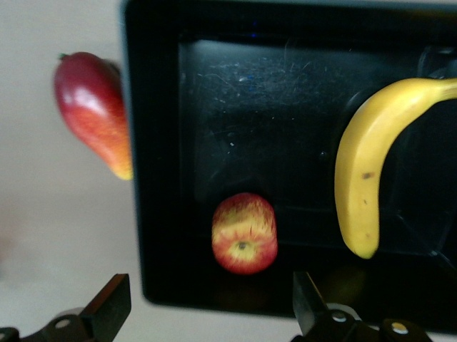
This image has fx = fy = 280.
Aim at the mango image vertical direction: up
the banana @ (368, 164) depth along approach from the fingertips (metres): 0.089
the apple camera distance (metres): 0.251
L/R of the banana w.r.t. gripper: right
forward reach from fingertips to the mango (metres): 0.076
